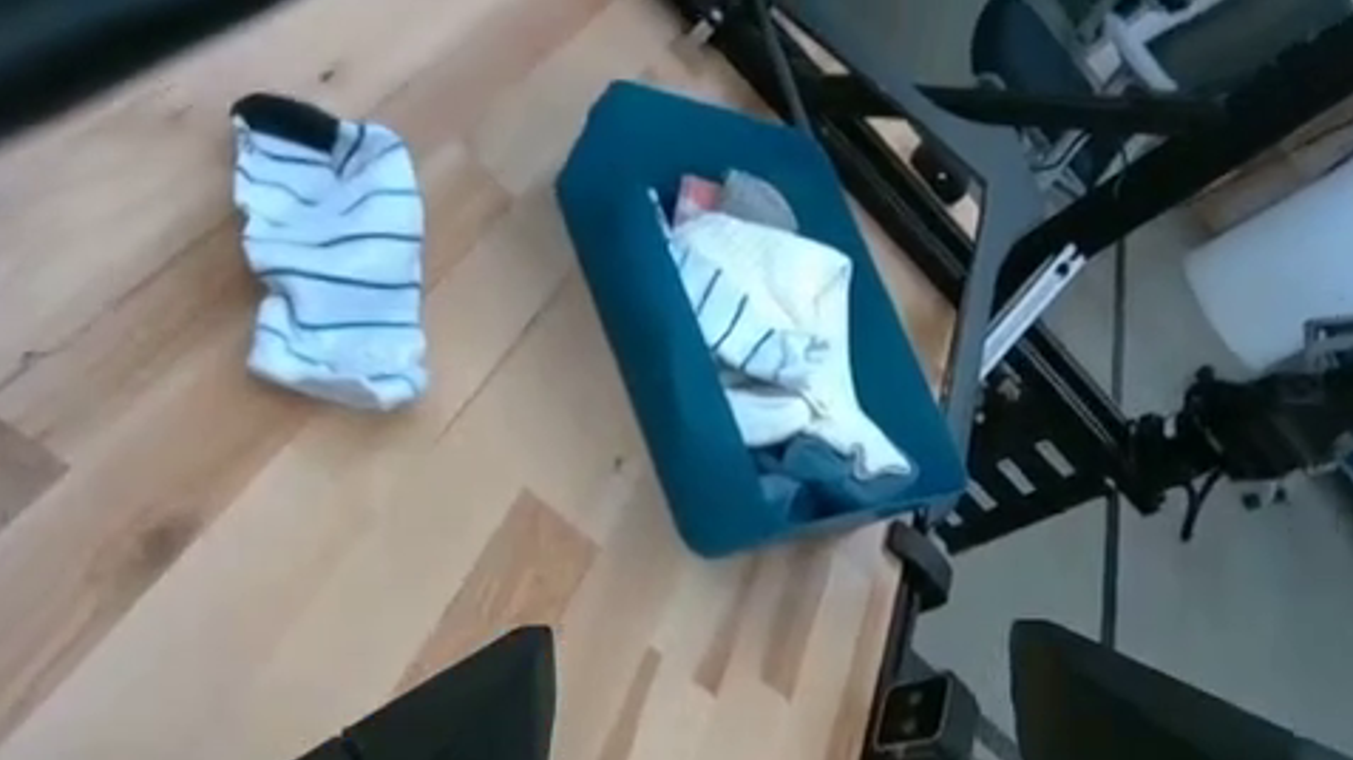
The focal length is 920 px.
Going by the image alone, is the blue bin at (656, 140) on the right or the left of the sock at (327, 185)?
right
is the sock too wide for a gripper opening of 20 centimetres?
no
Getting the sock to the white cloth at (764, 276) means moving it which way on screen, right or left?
right
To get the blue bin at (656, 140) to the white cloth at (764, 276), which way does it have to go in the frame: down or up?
down
